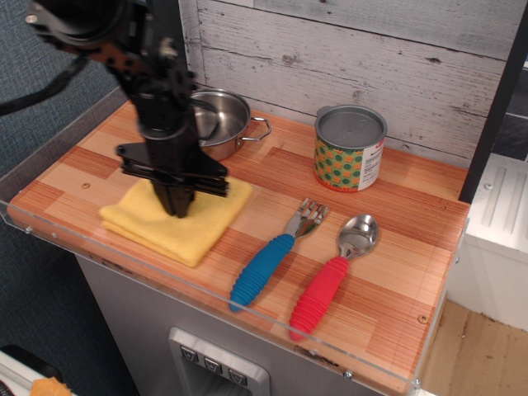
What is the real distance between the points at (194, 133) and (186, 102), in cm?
5.2
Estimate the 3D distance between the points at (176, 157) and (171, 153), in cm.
0.5
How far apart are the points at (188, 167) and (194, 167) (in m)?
0.005
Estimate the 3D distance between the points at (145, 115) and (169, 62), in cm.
5.8
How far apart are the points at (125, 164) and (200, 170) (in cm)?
7.8
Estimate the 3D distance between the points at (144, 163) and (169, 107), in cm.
7.6
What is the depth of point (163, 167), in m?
0.425
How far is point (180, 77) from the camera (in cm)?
37.4
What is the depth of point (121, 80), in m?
0.364
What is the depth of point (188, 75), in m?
0.384
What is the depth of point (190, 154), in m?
0.436
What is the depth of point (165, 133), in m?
0.388
